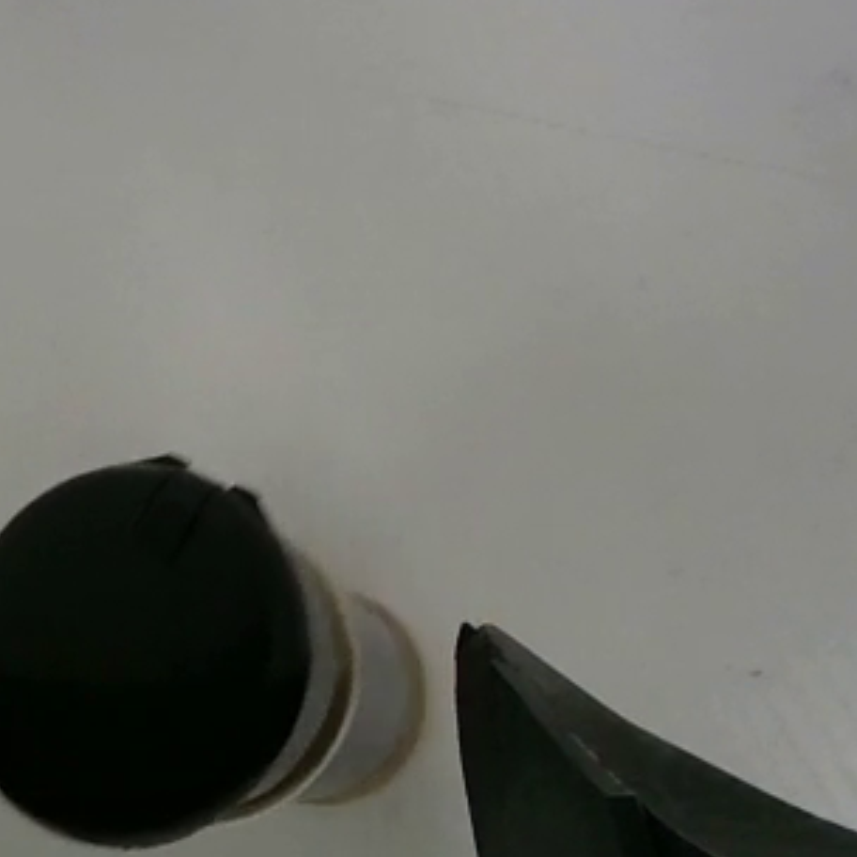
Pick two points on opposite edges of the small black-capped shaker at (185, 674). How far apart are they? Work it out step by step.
Actual span: about 3.8 cm
Opposite edges: (135, 464), (219, 818)
Span in the image = sqrt((219 - 135)^2 + (818 - 464)^2) = 364 px
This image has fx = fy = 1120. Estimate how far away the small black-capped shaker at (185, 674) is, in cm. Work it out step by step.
Distance = focal length * actual span / span in the image = 1120 * 3.8 / 364 = 11.7 cm
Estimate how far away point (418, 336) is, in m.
0.224
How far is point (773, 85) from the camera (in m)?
0.215
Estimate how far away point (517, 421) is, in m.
0.214
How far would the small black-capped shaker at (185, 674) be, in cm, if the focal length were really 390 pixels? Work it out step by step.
Distance = focal length * actual span / span in the image = 390 * 3.8 / 364 = 4.1 cm
